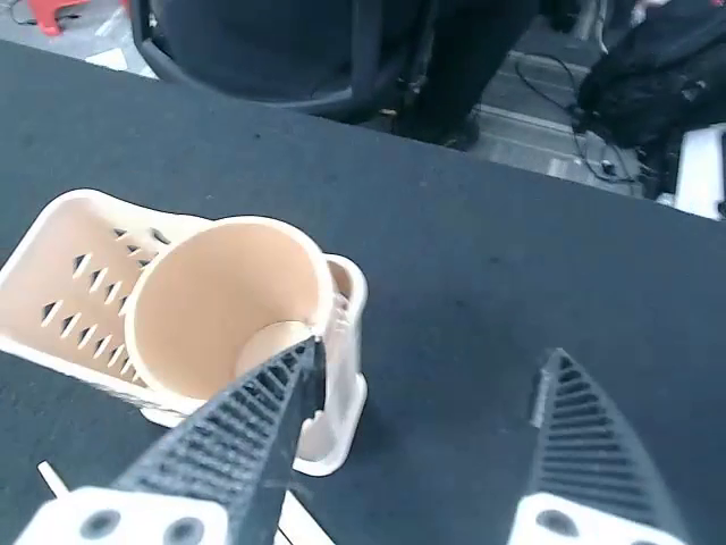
Prompt: Identify the one closer to the camera: the basket located at (x=68, y=256) or the point at (x=320, y=157).
Response: the basket located at (x=68, y=256)

Prompt: Work out how far the point at (x=636, y=44) is from the camera's viewpoint. (Unit: cm) No need to be exact. Don't use digits.
Response: seventy-four centimetres

Prompt: Give me the depth of the point at (x=108, y=68). (Unit: cm) No need to be exact. Don't use digits.
Response: forty-seven centimetres

Prompt: What's the camera's distance to the point at (x=424, y=184) (cm)? No need to be exact. Don't use digits.
Response: forty centimetres

Prompt: From where the camera stands, is the point at (x=517, y=201) or the point at (x=337, y=114) closer?
Response: the point at (x=517, y=201)

Prompt: For this image, determine the depth of the point at (x=306, y=139). (Unit: cm) No need to be exact. Don't use digits.
Response: forty-two centimetres

Prompt: Report the point-to-point distance between the point at (x=517, y=201) and the point at (x=424, y=184). (Unit: cm) No need to be exact. Don't use digits.
Response: seven centimetres

